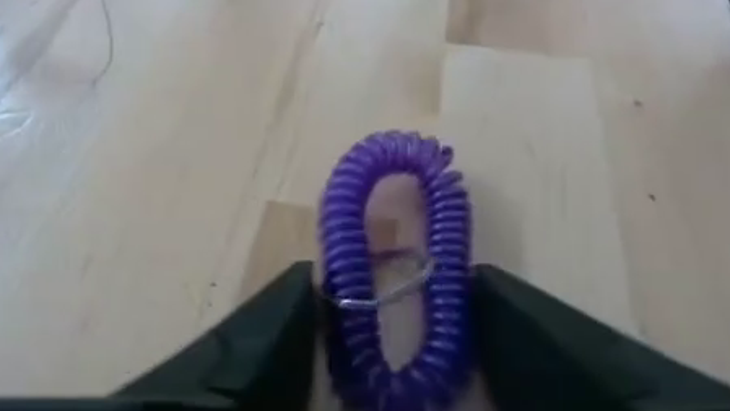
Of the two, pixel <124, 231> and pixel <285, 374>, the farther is pixel <124, 231>.
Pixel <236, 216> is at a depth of 9 cm.
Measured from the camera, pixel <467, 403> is 7 cm away.
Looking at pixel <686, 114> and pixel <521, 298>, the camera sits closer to pixel <521, 298>.
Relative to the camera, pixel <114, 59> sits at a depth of 11 cm.
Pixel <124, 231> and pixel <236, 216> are 2 cm apart.
